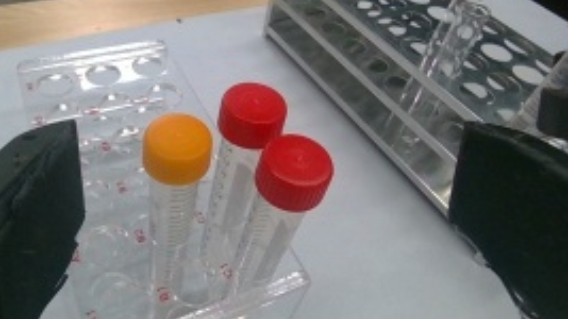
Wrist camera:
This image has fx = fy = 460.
Since the orange-capped graduated tube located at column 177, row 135 won't move, the perforated metal rack located at column 358, row 5 must go to the left in the image to meet it.
Which way the orange-capped graduated tube moves to reach the red cap located at column 296, row 169, left or right in the image: right.
The depth of the red cap located at column 296, row 169 relative to the perforated metal rack located at column 358, row 5, from the camera's perspective: closer.
Along the camera's depth axis, the perforated metal rack located at column 358, row 5 relative to the orange-capped graduated tube is farther.
The answer for where the red cap located at column 296, row 169 is vertically in the image relative to the perforated metal rack located at column 358, row 5 is down.
